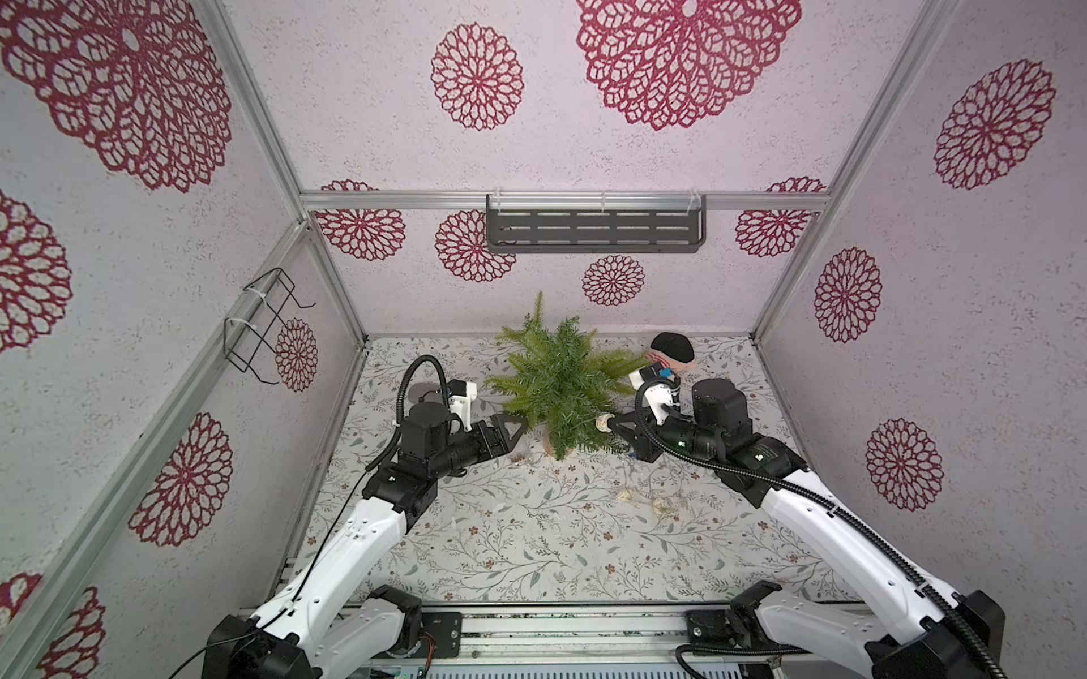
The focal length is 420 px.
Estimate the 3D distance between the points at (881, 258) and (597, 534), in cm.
80.5
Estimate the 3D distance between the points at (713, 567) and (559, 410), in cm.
43.8
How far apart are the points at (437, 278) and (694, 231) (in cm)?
65.1
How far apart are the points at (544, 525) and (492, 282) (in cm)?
64.0
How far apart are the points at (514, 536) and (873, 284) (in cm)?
90.2
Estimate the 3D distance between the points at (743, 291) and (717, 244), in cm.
18.6
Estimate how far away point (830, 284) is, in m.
0.993
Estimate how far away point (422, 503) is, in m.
0.580
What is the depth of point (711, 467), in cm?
51.9
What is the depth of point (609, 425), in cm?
72.4
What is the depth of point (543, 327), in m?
0.800
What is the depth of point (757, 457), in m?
0.537
